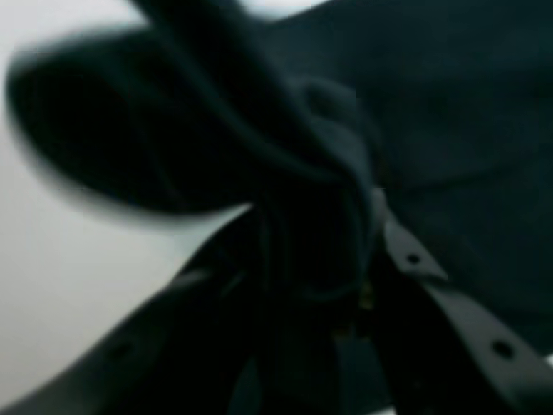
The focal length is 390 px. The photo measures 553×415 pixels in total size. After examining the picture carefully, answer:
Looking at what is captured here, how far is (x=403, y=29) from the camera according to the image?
16.2 cm

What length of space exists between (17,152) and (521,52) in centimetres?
24.1

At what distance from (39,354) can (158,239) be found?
3.49 inches

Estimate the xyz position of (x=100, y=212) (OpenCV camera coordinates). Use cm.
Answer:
(-8.6, 0.3, 20.1)

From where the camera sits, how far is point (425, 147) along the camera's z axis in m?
0.17

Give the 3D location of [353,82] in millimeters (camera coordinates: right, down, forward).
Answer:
(33, -53, 165)

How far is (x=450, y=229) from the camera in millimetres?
171

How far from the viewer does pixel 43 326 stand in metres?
0.21

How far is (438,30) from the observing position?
16.2 centimetres

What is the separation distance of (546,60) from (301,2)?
112 mm

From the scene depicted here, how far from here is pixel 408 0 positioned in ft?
0.53

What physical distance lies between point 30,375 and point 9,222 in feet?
0.26

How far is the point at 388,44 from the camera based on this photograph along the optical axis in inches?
6.43

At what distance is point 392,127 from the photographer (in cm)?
16.6

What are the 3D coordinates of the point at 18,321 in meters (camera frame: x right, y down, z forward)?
(-0.131, 0.058, 0.210)

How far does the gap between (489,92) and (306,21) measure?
3.39 inches

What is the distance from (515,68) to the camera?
16.3 cm
